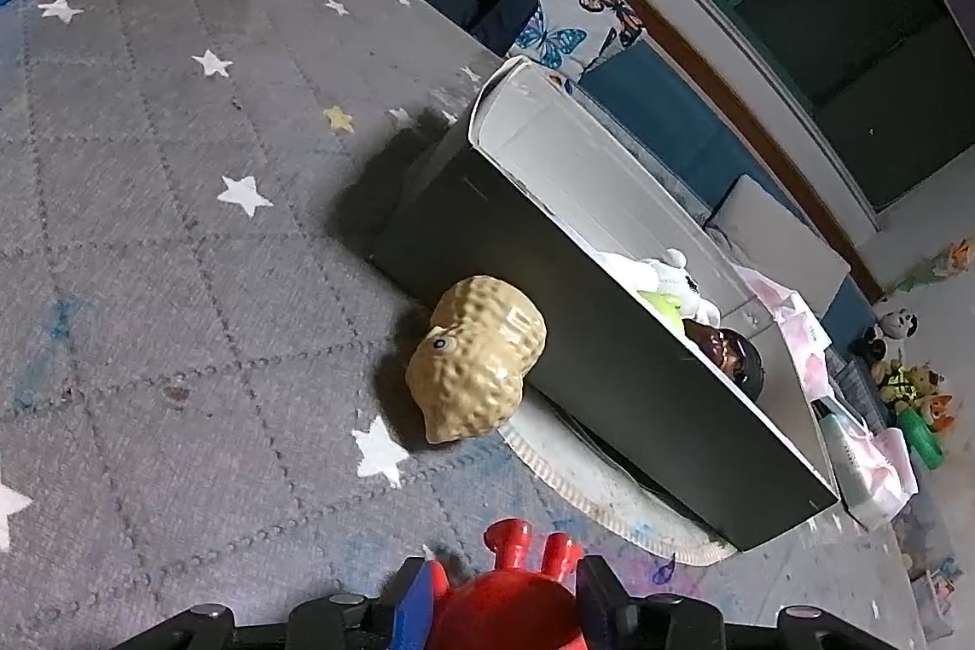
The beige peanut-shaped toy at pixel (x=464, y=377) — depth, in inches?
9 in.
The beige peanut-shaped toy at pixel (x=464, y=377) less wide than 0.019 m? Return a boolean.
False
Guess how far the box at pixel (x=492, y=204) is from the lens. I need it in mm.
235 mm.
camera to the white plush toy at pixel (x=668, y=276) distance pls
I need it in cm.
39 cm.
